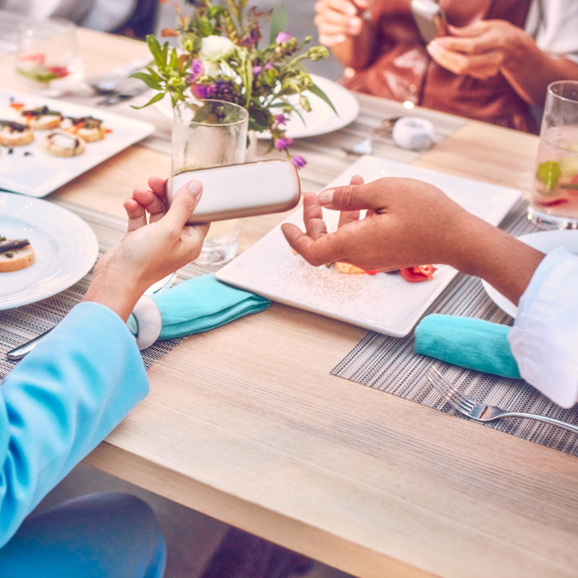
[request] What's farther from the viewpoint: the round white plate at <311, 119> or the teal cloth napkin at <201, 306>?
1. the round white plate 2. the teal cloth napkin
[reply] 1
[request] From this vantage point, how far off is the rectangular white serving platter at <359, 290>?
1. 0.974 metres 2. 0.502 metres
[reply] 1
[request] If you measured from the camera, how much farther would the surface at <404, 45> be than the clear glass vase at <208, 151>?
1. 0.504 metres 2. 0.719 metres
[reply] 2
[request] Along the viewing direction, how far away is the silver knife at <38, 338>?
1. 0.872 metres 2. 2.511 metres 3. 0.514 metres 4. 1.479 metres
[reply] 1
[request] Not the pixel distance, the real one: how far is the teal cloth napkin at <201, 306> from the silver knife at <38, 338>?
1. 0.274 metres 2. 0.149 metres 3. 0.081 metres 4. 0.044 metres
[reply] 2
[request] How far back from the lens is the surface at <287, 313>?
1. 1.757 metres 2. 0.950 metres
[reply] 2
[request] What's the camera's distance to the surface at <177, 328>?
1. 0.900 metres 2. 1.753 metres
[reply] 1
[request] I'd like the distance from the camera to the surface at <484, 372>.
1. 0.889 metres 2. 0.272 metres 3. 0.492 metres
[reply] 1
